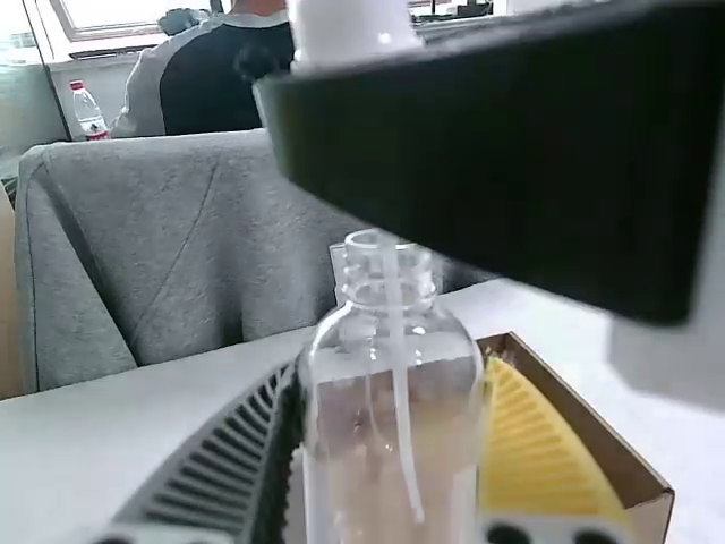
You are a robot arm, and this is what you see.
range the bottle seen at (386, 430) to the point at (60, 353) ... 519 millimetres
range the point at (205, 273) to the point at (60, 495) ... 226 millimetres
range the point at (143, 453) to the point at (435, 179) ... 427 millimetres
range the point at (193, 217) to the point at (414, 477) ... 427 millimetres
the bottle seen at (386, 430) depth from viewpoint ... 109 millimetres
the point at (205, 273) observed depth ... 520 millimetres
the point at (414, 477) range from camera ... 111 millimetres
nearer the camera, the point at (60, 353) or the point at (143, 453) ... the point at (143, 453)
